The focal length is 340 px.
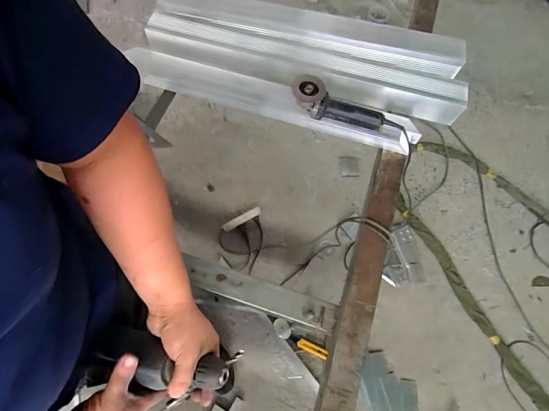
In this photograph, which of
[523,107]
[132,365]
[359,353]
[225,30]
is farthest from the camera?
[523,107]

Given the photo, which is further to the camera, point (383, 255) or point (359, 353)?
point (383, 255)

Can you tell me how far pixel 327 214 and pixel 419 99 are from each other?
57.5 cm

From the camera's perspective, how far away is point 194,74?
1068 millimetres

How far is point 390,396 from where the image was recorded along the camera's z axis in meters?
1.206

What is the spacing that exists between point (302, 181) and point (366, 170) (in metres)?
0.303

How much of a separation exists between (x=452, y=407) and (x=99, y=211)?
1364 mm

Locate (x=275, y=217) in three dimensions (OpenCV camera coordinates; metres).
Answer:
(0.004, 0.052, 1.412)

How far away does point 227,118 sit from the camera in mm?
1532

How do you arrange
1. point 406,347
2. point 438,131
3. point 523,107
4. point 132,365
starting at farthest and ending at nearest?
1. point 523,107
2. point 438,131
3. point 406,347
4. point 132,365

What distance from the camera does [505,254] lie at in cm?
147.0

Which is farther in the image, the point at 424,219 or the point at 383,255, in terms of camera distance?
the point at 424,219

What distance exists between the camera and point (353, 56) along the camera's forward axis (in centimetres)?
112.2

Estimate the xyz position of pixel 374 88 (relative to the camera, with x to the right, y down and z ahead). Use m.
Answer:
(0.328, -0.383, 1.099)

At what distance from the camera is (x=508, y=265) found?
145.1cm

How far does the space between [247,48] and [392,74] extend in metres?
0.483

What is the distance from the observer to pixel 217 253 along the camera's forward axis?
4.253ft

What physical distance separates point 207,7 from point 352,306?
3.365ft

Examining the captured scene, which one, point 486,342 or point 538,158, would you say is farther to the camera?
point 538,158

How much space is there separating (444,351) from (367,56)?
3.671 feet

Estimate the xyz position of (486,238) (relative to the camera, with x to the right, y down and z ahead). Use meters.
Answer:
(0.944, 0.146, 1.495)

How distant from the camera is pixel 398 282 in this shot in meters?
1.344

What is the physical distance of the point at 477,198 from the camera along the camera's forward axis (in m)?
1.565
